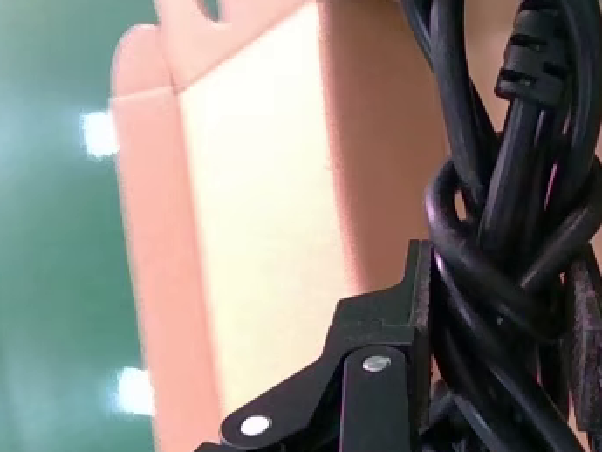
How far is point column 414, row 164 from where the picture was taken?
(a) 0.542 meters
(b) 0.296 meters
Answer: b
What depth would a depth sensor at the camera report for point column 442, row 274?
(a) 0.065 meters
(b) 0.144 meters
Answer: b
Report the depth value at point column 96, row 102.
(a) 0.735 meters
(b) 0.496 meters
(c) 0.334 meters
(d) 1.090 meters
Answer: b
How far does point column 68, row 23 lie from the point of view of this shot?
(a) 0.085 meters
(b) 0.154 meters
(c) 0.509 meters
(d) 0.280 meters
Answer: c
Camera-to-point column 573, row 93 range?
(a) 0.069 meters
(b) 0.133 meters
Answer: b
